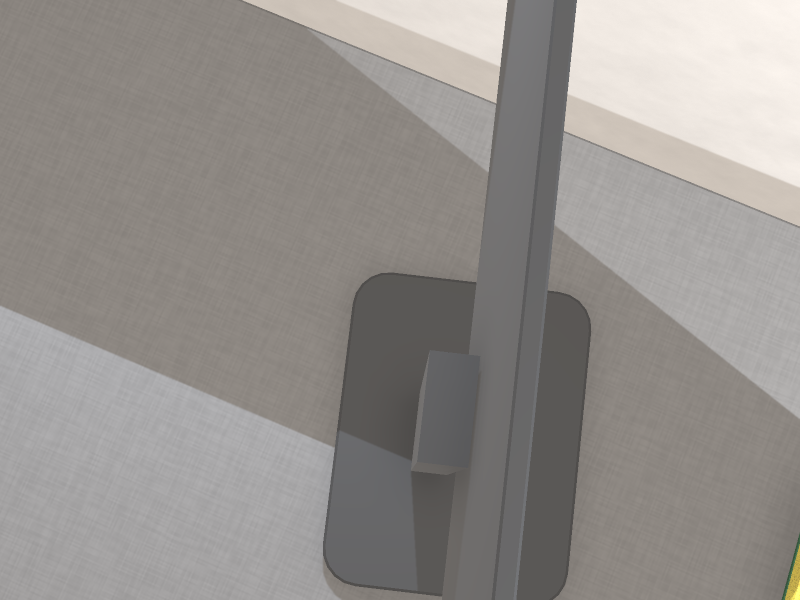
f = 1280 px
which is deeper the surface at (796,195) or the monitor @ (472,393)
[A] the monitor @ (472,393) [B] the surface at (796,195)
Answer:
B
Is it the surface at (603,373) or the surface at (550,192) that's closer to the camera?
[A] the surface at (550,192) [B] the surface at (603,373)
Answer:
A
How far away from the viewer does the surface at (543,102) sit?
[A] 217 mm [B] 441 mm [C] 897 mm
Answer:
B
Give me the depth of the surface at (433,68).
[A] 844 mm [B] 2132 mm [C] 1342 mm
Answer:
C
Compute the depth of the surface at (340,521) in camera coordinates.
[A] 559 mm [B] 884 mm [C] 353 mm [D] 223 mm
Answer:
B
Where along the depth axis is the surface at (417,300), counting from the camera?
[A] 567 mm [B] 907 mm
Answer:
B
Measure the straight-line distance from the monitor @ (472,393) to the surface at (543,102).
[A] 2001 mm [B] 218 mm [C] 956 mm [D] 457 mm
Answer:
B
